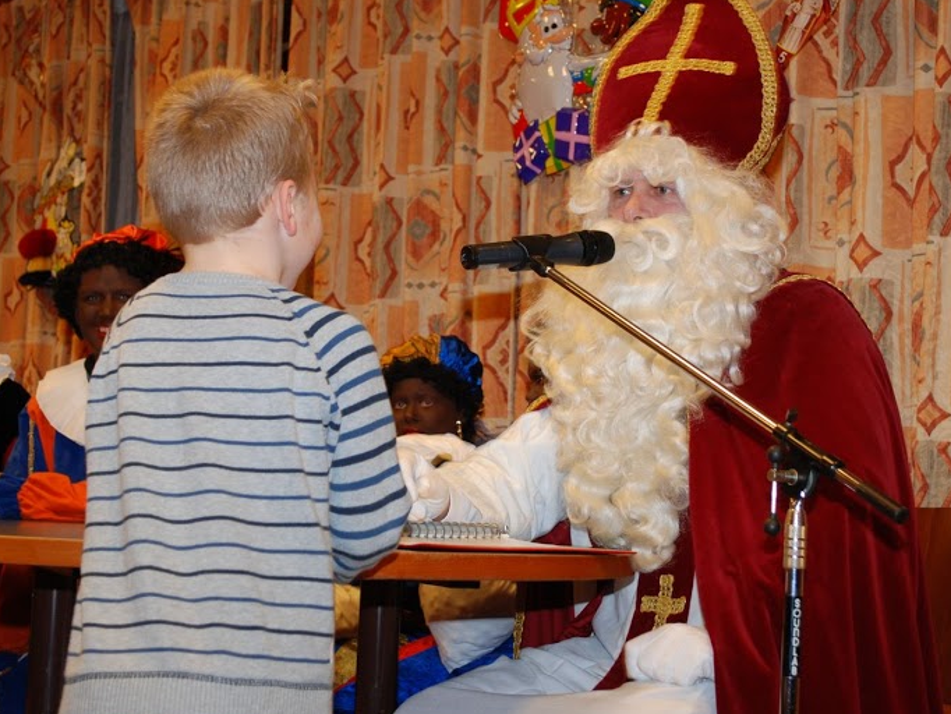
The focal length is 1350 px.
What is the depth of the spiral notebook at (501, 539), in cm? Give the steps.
Edges: (400, 545), (631, 551)
True size ≈ 38.3 cm
Apparent size = sqrt((631 - 400)^2 + (551 - 545)^2) = 231 px
Depth = focal length * true size / apparent size = 1350 * 38.3 / 231 = 223.8 cm
